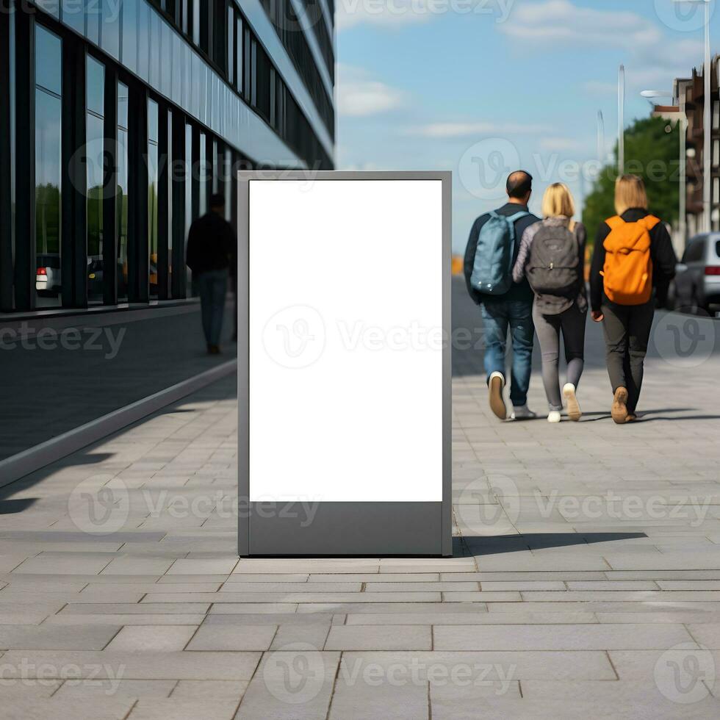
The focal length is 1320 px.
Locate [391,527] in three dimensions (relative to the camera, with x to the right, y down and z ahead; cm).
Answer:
(13, 70, 550)

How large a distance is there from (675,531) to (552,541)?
0.63 metres

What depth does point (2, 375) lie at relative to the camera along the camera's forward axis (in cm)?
827

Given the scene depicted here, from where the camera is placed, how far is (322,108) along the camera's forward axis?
55219 millimetres

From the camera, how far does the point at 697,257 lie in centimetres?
3303

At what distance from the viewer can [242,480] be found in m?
5.45

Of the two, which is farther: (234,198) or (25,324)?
(234,198)

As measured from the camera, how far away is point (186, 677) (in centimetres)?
392

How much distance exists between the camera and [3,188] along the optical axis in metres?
8.98

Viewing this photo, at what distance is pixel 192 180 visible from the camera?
1628cm

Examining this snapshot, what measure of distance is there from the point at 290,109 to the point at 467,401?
82.8 feet

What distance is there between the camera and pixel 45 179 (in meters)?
9.98

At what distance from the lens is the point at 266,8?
1066 inches

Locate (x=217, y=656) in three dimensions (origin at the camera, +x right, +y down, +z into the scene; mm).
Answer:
(-447, 928, 4137)

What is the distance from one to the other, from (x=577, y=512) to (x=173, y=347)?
801 centimetres

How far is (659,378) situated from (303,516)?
1046 cm

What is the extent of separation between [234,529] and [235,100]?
1666 cm

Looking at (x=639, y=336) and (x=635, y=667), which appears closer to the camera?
(x=635, y=667)

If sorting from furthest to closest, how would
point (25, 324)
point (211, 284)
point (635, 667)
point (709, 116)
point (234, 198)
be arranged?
1. point (709, 116)
2. point (234, 198)
3. point (211, 284)
4. point (25, 324)
5. point (635, 667)

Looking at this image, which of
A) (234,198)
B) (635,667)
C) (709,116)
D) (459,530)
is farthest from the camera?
(709,116)

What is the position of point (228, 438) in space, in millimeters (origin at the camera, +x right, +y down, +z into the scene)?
(-982, 586, 9891)

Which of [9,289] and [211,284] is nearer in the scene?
[9,289]

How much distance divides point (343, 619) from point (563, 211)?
6.59 m
